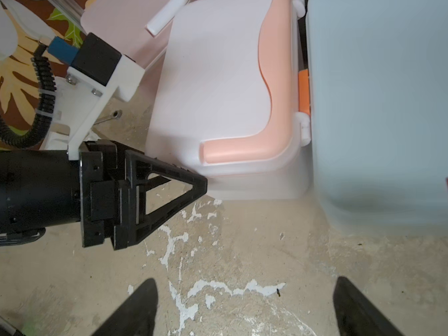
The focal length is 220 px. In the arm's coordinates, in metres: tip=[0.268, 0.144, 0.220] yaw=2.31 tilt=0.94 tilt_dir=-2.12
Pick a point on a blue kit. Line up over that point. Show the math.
Blue kit: pixel (410, 103)
Where the gripper would land: (305, 280)
Gap right in the picture ≈ 0.099 m
Gap up in the picture ≈ 0.104 m
Picture right, in the arm's axes = (cos(yaw), sin(yaw)) = (cos(2.31), sin(2.31)) = (-0.674, 0.739)
Picture up, in the arm's axes = (-sin(yaw), cos(yaw)) = (-0.739, -0.674)
Move = gap right * picture right + gap up * picture up = 0.099 * (-0.674, 0.739) + 0.104 * (-0.739, -0.674) = (-0.144, 0.003) m
Goal = tip + move = (0.268, 0.144) + (-0.144, 0.003) = (0.124, 0.147) m
Distance to move = sqrt((-0.144)^2 + 0.003^2) = 0.144 m
Lined up already (within 0.02 m)? 0.144 >= 0.02, so no
